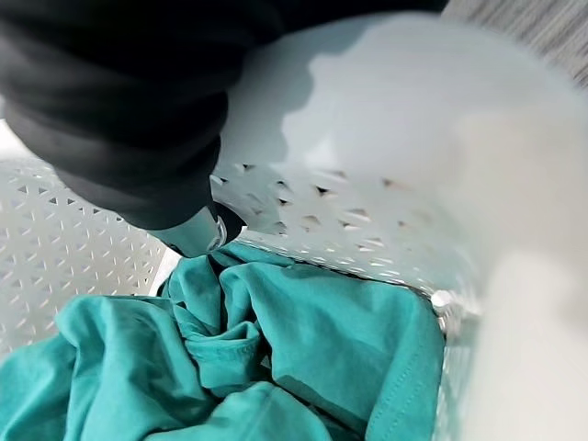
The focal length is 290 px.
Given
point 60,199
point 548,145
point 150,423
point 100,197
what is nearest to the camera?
point 548,145

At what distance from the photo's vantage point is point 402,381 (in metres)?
0.120

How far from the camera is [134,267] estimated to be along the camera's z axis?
0.245m

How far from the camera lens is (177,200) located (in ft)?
0.261

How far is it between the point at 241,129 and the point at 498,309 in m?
0.074

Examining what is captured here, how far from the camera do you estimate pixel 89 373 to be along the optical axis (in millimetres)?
135

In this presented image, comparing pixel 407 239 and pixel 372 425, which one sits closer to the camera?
pixel 407 239

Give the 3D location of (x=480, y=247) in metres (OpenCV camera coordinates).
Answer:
(0.047, 0.003, 0.069)

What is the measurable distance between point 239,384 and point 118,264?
0.510 ft

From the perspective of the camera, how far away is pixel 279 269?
0.150 meters

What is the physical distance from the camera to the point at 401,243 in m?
0.093

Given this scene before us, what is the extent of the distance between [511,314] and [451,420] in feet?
0.179

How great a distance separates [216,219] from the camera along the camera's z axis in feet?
0.345

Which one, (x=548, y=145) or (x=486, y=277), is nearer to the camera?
(x=548, y=145)

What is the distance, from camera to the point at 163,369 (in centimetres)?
13.4

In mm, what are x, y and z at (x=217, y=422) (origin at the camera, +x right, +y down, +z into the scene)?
(-24, 72, 112)

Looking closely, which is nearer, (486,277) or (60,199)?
(486,277)

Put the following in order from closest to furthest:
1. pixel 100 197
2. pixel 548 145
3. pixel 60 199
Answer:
pixel 548 145 → pixel 100 197 → pixel 60 199

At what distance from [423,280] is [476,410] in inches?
1.99

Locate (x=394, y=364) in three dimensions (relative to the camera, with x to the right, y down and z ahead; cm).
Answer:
(4.9, 5.5, 12.4)

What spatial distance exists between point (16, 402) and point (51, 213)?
0.114 meters

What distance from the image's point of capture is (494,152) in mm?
53
